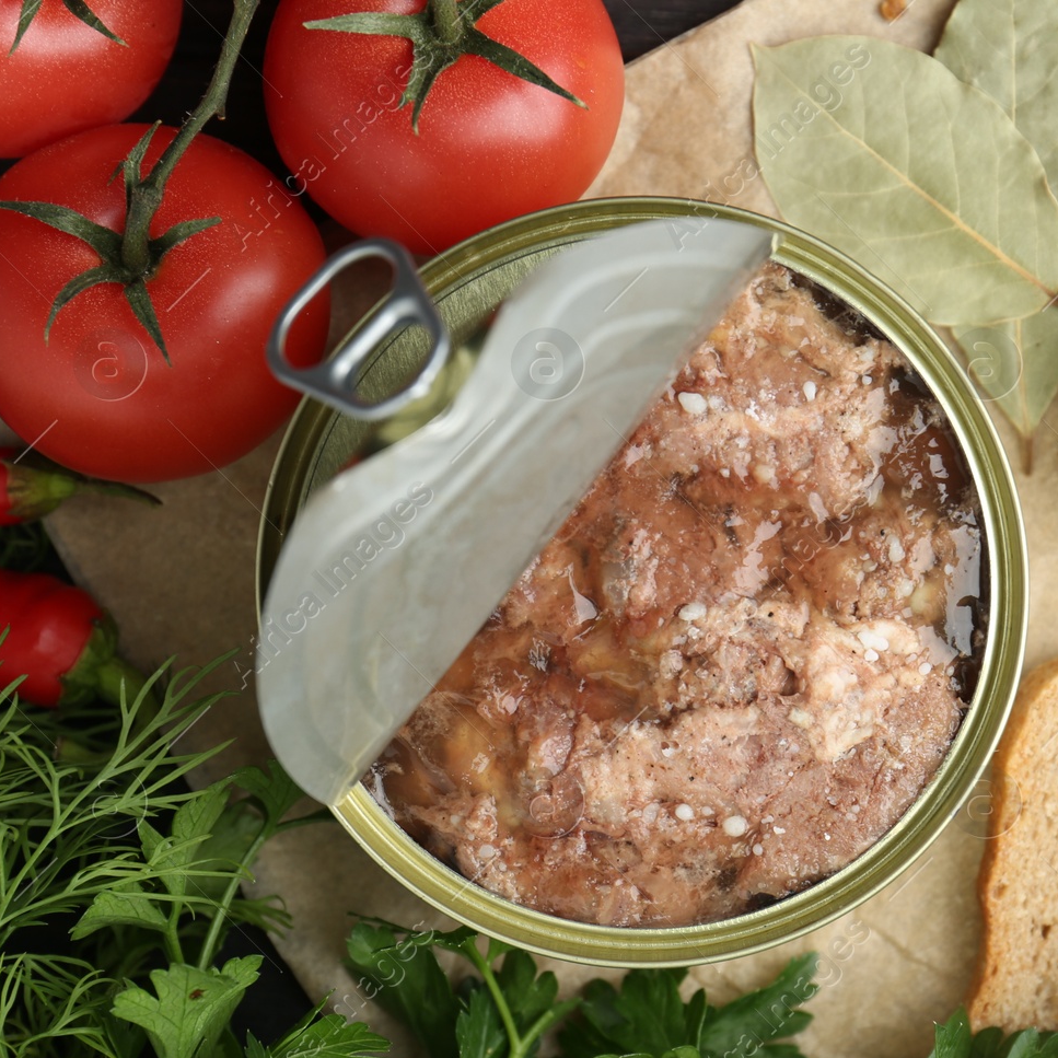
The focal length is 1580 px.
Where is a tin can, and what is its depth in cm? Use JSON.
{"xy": [1003, 586], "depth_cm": 23.4}
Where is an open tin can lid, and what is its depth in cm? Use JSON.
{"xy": [466, 472], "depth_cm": 19.4}
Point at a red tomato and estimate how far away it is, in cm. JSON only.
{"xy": [101, 333], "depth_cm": 22.7}
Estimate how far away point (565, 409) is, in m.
0.200
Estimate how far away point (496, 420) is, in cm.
19.3
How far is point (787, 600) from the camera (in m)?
0.221
